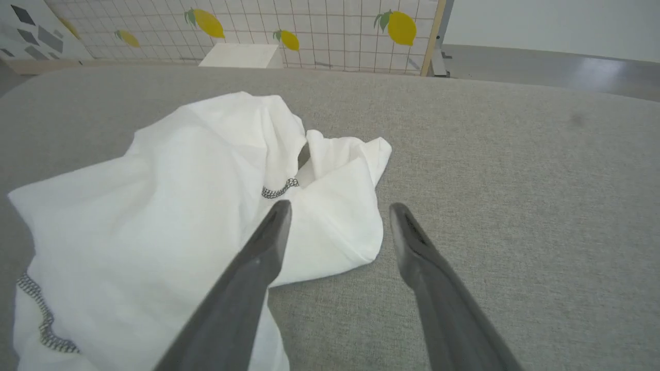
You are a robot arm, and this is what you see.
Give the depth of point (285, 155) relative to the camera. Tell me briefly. Approximately 8.2 inches.
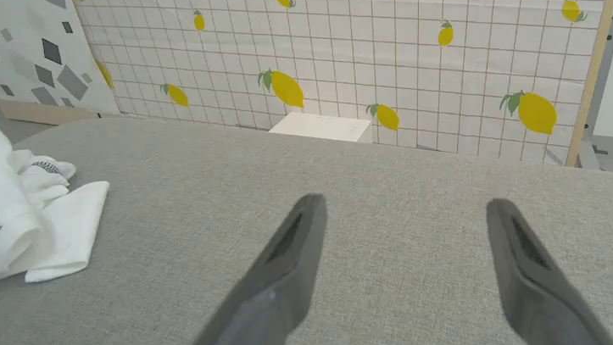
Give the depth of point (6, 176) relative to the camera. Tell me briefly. Approximately 13.4 inches.
